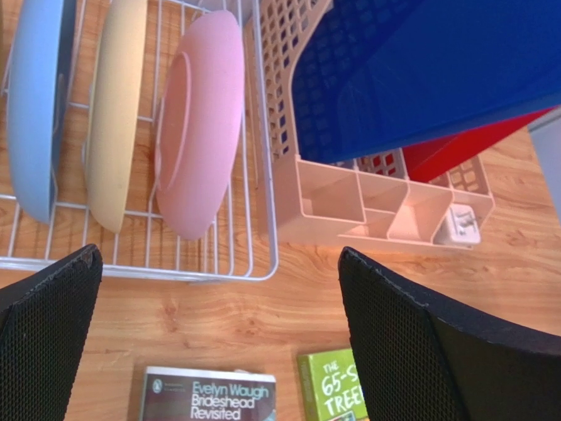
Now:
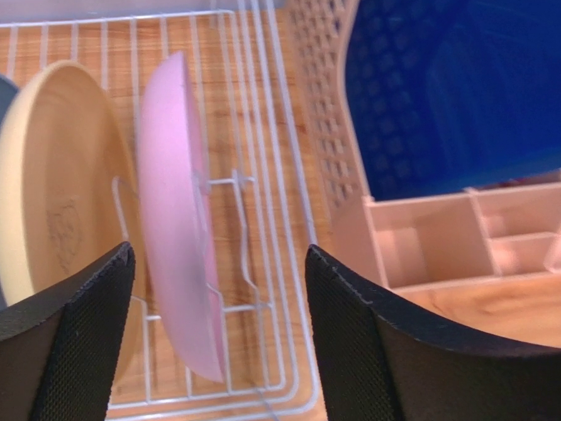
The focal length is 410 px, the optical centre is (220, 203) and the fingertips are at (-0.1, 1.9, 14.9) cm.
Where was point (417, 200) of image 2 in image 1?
[326, 165]
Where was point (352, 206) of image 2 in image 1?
[288, 159]
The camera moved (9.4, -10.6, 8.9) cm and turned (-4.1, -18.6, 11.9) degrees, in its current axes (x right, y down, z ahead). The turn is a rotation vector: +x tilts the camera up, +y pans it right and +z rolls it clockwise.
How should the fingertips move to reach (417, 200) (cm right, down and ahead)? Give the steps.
In image 1: (326, 165)
Lens distortion: small
Corrected for the turn = (326, 165) rotated by (4.1, 18.6, -11.9) degrees = (473, 87)
Disparity in y = 87 - 200 = -113 px
Pixels from centre = 87 - 203 = -116 px
Depth = (focal length * move down - pixels from centre * move ahead) / disparity = (410 * (-10.6) - (-116) * 8.9) / (-113) = (-4346 - (-1032.4)) / (-113) = -3313.6 / (-113) = 29.3 cm
Right of the camera = (x - centre x) * depth / focal length = (417 - 220) * 29.3 / 410 = 14.1 cm
Down from the camera = (y - centre y) * depth / focal length = (200 - 203) * 29.3 / 410 = -0.2 cm
From the fingertips = (right, down, depth) - fingertips = (14.1, -0.2, 29.3) - (-0.1, 1.9, 14.9) = (14.2, -2.1, 14.4) cm
If I closed now, would that point be between the fingertips? no
